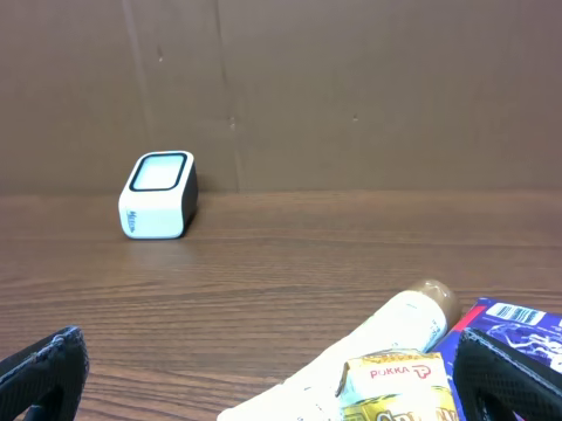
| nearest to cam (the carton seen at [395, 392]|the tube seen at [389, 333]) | The carton |
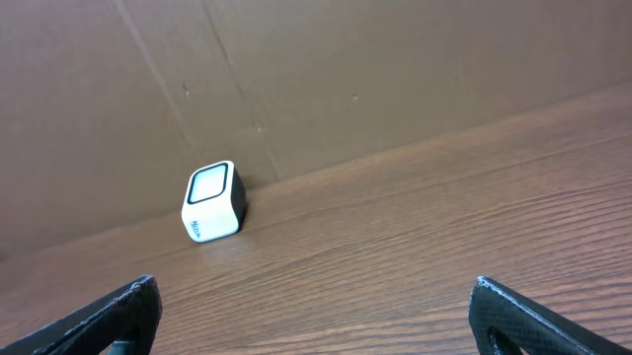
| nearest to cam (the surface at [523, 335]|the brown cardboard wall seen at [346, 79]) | The surface at [523, 335] |
